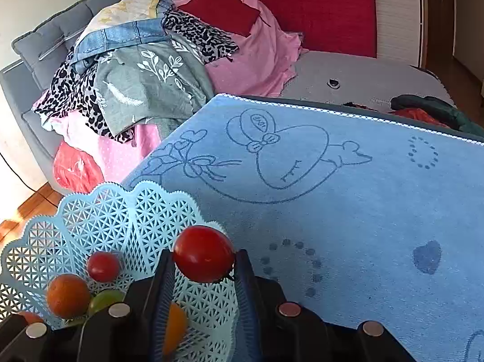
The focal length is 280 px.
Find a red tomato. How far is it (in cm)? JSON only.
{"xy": [204, 253], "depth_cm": 11.3}
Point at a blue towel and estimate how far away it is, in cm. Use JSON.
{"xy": [407, 219], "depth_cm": 20.6}
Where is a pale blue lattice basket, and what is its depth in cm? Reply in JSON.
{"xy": [124, 219], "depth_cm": 23.7}
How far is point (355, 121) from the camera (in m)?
0.340
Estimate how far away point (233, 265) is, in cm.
11.6
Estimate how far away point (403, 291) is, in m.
0.162
